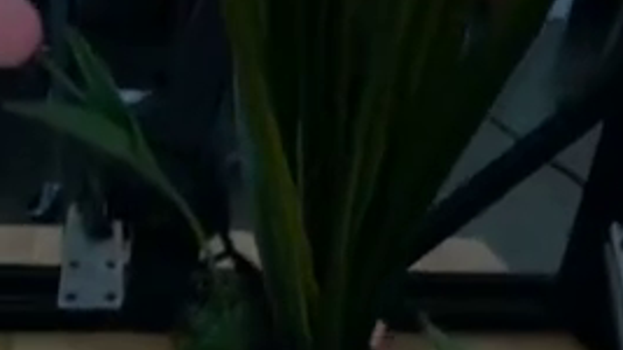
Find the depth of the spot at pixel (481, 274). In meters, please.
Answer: 0.730m
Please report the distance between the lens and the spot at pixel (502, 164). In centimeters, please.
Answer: 61.4cm
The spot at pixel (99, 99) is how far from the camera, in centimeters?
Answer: 42.5cm
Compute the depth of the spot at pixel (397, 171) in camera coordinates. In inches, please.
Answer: 3.5in
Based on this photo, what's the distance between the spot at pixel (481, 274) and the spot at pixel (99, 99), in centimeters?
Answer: 43.7cm
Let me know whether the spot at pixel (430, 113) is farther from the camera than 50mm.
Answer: yes
